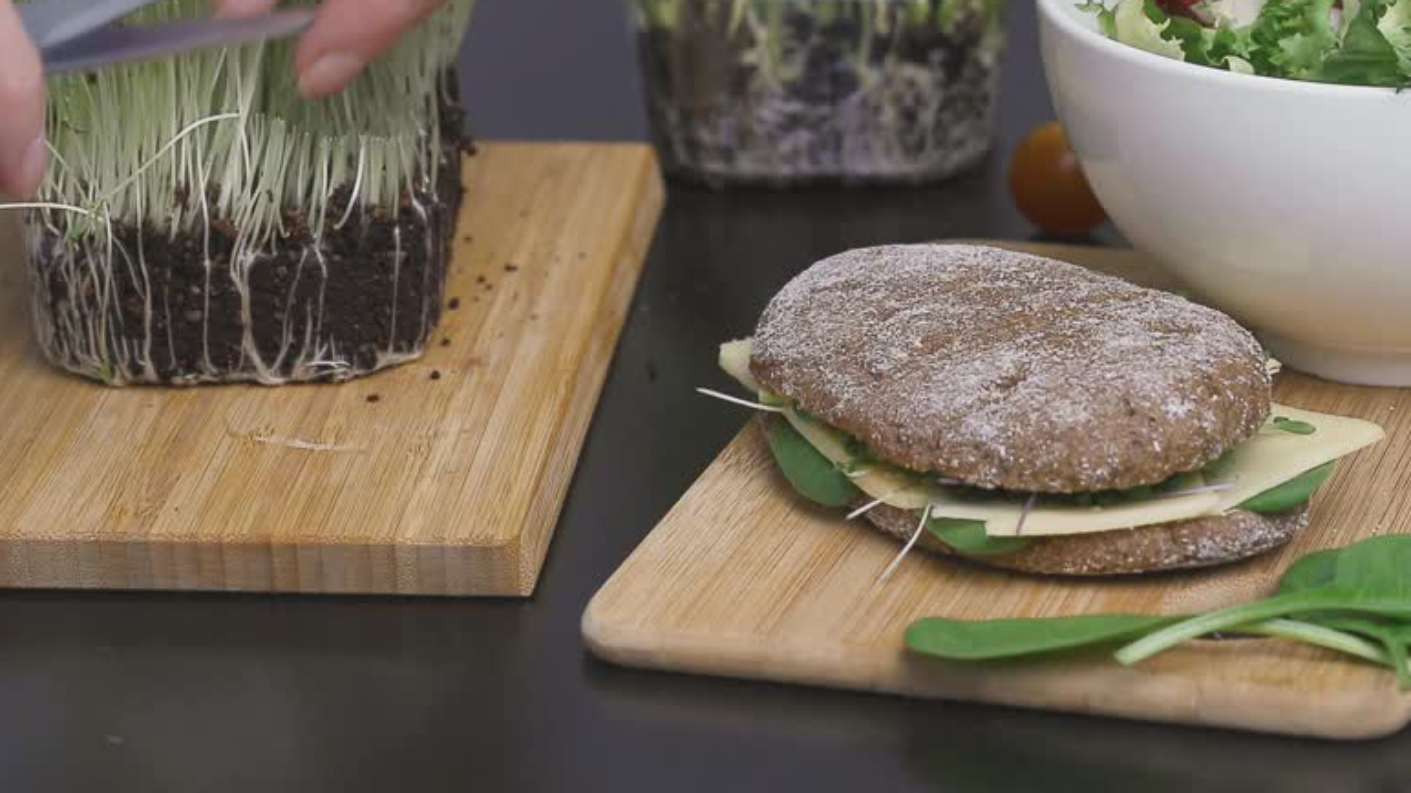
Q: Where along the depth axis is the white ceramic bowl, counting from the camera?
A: ~33.3 inches.
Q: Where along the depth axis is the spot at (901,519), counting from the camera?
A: ~31.9 inches.
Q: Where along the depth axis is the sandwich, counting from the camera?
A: ~31.2 inches.
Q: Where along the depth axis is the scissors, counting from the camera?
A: ~33.7 inches.
